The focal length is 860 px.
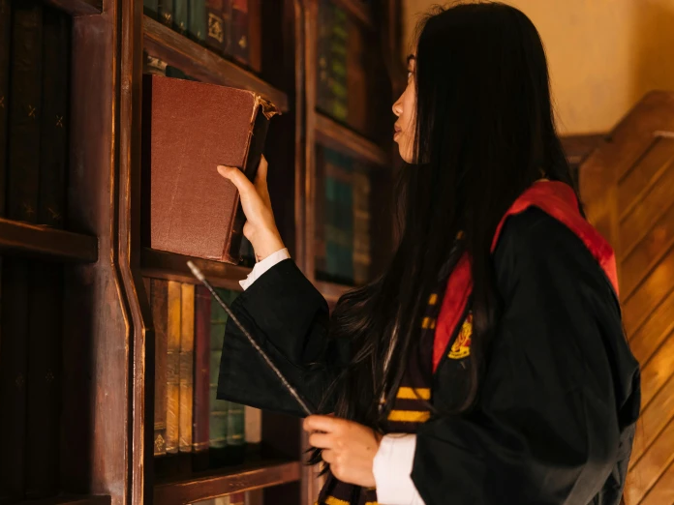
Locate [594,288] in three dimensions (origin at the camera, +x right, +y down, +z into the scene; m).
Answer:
(0.28, 0.04, 0.93)

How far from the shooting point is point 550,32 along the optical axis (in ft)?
8.07

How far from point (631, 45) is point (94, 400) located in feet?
5.96

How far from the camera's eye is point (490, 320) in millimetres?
960

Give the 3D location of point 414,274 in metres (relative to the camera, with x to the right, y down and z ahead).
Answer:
(0.10, 0.03, 1.06)

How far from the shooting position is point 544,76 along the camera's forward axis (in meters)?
1.12

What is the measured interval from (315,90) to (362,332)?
81 cm

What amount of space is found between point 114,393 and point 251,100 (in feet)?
1.45

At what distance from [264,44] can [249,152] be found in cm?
63

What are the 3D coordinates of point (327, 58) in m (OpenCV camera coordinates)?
(-0.02, -0.47, 2.07)

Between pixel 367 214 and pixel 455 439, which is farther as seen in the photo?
pixel 367 214

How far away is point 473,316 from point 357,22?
1.52 meters

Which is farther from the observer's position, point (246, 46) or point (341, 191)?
point (341, 191)

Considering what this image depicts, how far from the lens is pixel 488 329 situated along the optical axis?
3.16 ft

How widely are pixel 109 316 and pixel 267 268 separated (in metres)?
0.24

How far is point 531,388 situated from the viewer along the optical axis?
2.95 ft

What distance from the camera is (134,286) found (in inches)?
47.1

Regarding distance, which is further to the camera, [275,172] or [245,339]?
[275,172]

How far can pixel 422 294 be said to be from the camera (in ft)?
3.42

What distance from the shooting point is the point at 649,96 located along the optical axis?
82.7 inches

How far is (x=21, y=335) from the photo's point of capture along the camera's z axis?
3.65ft

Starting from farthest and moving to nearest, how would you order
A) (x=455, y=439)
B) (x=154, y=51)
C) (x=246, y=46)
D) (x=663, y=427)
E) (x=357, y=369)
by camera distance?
(x=663, y=427) > (x=246, y=46) > (x=154, y=51) > (x=357, y=369) > (x=455, y=439)

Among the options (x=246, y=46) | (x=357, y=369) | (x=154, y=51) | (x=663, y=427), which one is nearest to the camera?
(x=357, y=369)
